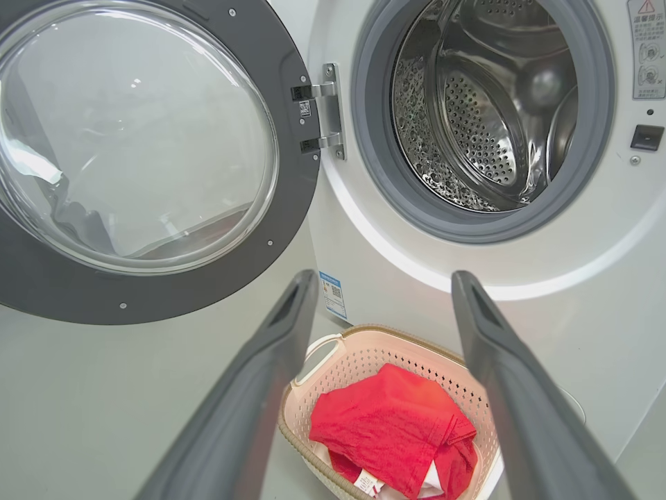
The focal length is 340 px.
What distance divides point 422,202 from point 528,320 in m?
0.21

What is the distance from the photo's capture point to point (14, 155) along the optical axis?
321mm

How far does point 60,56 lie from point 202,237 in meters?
0.21

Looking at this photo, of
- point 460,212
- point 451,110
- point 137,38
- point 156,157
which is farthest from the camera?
point 451,110

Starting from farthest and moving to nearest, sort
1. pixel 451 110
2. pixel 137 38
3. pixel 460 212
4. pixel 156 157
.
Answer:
pixel 451 110, pixel 460 212, pixel 156 157, pixel 137 38

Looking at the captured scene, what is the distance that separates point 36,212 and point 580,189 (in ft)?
1.73

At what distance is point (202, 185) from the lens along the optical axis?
0.42 metres

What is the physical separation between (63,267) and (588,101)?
0.53 meters

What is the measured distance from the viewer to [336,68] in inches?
18.09

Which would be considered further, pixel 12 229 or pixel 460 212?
pixel 460 212

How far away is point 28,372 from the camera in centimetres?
75.8

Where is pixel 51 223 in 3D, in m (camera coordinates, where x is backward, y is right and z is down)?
(-0.355, -0.273, -0.025)

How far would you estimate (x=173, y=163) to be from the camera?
391 mm

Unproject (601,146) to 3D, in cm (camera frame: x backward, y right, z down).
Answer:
(-28.4, 24.4, -9.5)

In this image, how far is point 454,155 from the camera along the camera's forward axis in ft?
2.47

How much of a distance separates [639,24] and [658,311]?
254 mm

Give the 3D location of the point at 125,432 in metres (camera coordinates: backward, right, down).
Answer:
(-0.603, -0.346, 0.306)

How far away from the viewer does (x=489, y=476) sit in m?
0.33

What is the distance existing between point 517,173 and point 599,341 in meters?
0.43

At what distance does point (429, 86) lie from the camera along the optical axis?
698mm

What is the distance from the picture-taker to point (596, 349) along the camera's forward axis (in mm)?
353

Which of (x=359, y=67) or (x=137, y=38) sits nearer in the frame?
(x=137, y=38)

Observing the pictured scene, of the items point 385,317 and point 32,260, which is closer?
point 32,260
